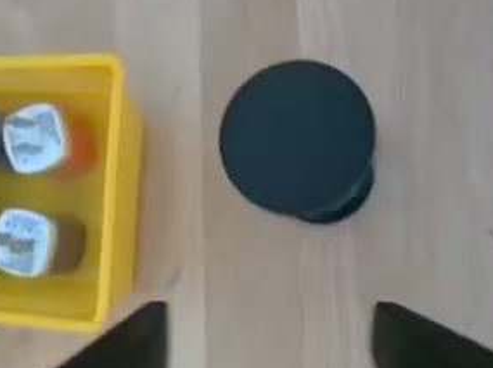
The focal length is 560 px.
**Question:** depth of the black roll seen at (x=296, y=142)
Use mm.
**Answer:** Estimated at 153 millimetres.

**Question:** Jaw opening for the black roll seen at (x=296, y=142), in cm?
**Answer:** It's about 4.3 centimetres across.

